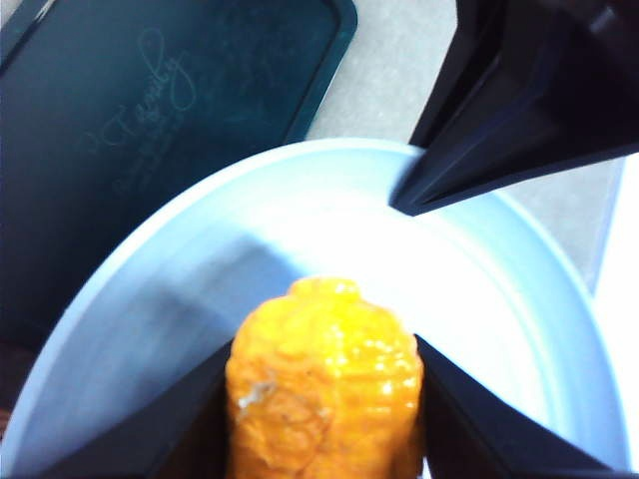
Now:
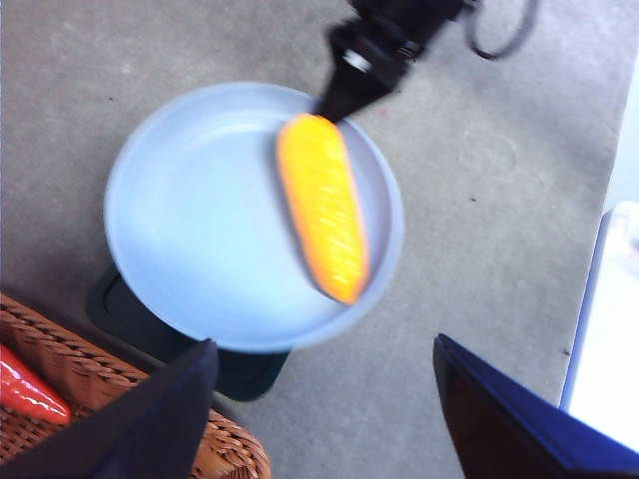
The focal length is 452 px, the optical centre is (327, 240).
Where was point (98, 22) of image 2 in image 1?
out of view
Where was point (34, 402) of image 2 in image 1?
out of view
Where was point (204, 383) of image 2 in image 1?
on the gripper
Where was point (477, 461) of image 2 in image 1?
on the gripper
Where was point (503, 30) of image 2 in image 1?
out of view
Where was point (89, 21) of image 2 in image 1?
out of view
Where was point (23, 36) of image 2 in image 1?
out of view
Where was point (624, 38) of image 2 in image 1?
out of view
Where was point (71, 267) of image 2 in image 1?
out of view
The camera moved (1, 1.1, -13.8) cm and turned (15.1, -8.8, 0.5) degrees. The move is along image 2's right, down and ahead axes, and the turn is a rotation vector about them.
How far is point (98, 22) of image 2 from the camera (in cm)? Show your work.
Same point in image 1: out of view, so can't triangulate
Depth by eye: about 50.1 cm
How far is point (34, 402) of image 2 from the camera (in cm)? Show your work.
Same point in image 1: out of view, so can't triangulate
Depth by eye: about 30.8 cm
